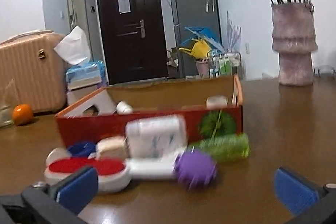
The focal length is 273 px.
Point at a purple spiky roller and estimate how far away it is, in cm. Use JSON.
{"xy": [196, 170], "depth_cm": 31.4}
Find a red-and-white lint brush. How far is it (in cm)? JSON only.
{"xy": [108, 168], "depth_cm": 33.7}
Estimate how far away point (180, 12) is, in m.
3.12
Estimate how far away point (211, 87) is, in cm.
62.2
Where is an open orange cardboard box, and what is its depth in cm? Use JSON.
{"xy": [104, 126], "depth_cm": 43.4}
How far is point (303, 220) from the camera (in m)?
0.07
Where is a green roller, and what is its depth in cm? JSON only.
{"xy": [223, 148], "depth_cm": 36.7}
